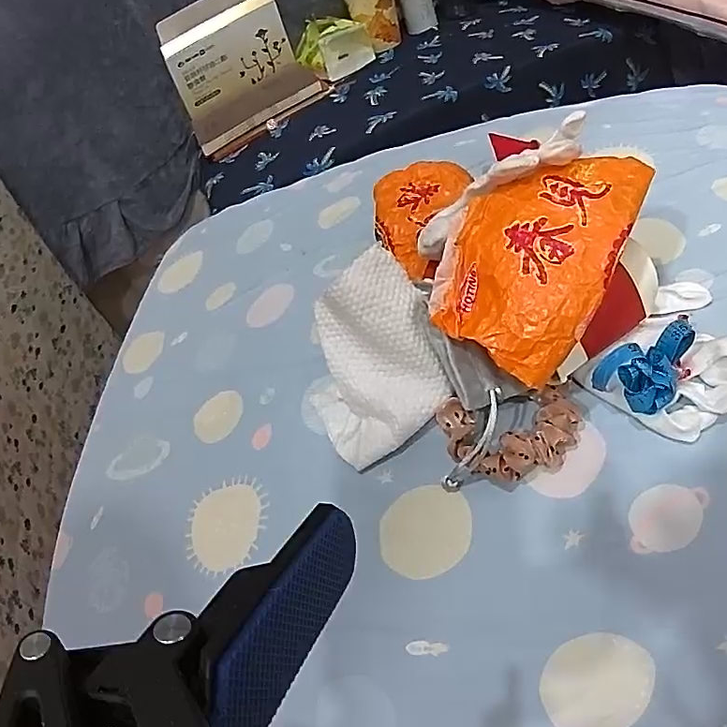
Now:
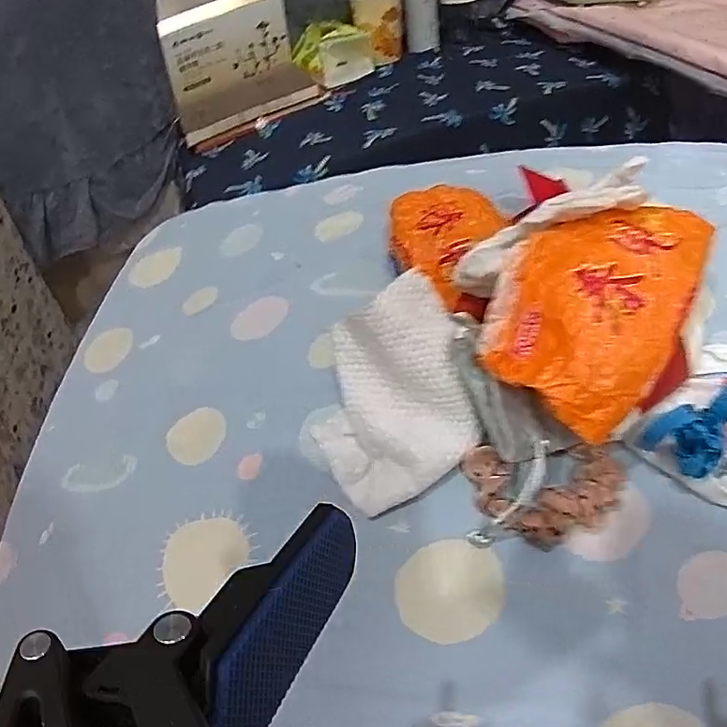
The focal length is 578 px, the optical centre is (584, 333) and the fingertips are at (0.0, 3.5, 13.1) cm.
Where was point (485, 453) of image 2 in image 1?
[453, 405]
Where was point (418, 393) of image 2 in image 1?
[390, 355]
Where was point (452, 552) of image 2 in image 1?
[428, 496]
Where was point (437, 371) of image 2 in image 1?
[403, 334]
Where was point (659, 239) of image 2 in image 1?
[589, 188]
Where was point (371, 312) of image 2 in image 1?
[339, 287]
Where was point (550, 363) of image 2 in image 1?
[486, 315]
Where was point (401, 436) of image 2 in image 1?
[380, 396]
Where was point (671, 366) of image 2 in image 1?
[607, 308]
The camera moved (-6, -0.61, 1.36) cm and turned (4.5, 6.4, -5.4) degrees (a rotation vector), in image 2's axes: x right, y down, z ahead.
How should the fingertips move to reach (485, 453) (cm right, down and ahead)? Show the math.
Same point in image 1: (453, 405)
Lens distortion: small
With the camera's turn undone = (453, 405) rotated by (-4.5, -6.4, 5.4) degrees = (372, 438)
Shift in x = 372 - 485 = -113 px
Pixels from centre = 372 - 584 = -212 px
Depth = (focal length × move right - pixels from centre × move ahead) / shift = (578 × (-6) - (-212) × 1.36) / (-113) = (-3468 - (-288.32)) / (-113) = -3179.68 / (-113) = 28.1 cm
Right of the camera ≈ -4.9 cm
Down from the camera ≈ 6.0 cm
From the fingertips = (right, down, depth) - fingertips = (-4.9, 6.0, 28.1) - (0.0, 3.5, 13.1) = (-4.9, 2.5, 15.0) cm
Between the fingers? no
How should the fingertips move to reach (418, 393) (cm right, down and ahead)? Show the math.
Same point in image 1: (390, 355)
Lens distortion: small
With the camera's turn undone = (390, 355) rotated by (-4.5, -6.4, 5.4) degrees = (310, 380)
Shift in x = 310 - 418 = -108 px
Pixels from centre = 310 - 584 = -274 px
Depth = (focal length × move right - pixels from centre × move ahead) / shift = (578 × (-6) - (-274) × 1.36) / (-108) = (-3468 - (-372.64)) / (-108) = -3095.36 / (-108) = 28.7 cm
Right of the camera ≈ -8.5 cm
Down from the camera ≈ 3.1 cm
From the fingertips = (right, down, depth) - fingertips = (-8.5, 3.1, 28.7) - (0.0, 3.5, 13.1) = (-8.5, -0.4, 15.6) cm
Between the fingers? no
